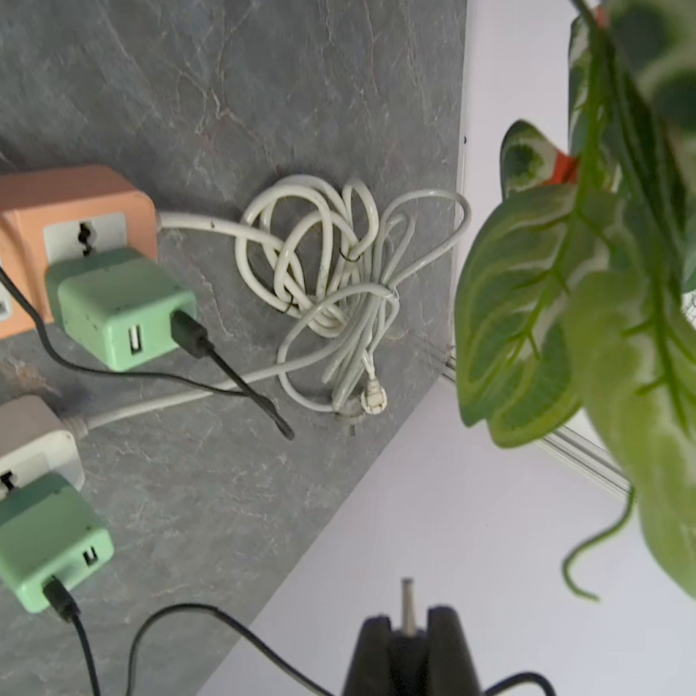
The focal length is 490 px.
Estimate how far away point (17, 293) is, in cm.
18.6
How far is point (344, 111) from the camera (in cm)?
34.5
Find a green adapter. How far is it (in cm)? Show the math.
Position in the image: (112, 297)
Endpoints: (82, 345), (150, 260)
Apparent span = √((150 - 82)² + (345 - 260)²) = 109 px
Real span ≈ 4.4 cm
Distance = focal length × real span / apparent span = 490 × 4.4 / 109 = 19.8 cm
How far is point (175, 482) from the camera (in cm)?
38.5
